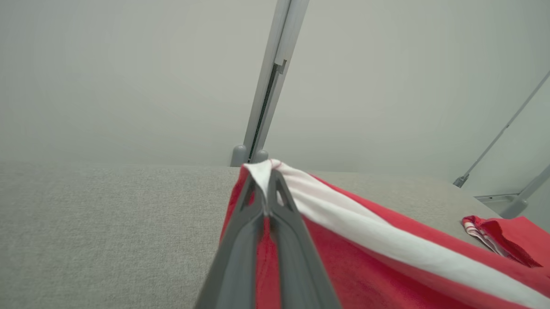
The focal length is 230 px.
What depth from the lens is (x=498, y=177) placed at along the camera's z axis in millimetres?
1163

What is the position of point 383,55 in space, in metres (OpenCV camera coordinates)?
(0.305, -0.277, 0.635)

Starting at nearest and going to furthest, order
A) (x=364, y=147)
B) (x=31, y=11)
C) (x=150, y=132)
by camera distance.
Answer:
(x=31, y=11) → (x=150, y=132) → (x=364, y=147)

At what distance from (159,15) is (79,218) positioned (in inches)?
16.95

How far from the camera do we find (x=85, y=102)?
0.508 m

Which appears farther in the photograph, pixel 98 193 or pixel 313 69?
pixel 313 69

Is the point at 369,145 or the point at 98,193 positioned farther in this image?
the point at 369,145

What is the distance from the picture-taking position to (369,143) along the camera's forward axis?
812 millimetres

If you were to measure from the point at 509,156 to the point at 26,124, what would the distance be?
1841mm

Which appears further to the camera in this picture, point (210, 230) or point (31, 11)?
point (31, 11)

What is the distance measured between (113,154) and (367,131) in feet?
2.537

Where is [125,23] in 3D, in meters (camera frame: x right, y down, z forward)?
(-0.305, -0.268, 0.451)

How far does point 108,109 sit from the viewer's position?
529mm

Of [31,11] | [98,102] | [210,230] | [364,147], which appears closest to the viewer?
[210,230]

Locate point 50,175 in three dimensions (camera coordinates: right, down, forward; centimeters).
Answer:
(-27.3, 2.6, 26.2)

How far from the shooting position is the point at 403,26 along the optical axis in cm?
60.1

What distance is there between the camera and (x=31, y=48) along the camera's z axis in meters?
0.423

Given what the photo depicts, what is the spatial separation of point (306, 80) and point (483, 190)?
127.7 centimetres

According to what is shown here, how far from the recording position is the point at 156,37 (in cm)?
47.9

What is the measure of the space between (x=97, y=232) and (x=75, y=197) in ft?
0.215

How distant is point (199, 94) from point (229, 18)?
188 millimetres

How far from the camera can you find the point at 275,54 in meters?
0.570

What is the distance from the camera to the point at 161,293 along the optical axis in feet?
0.582
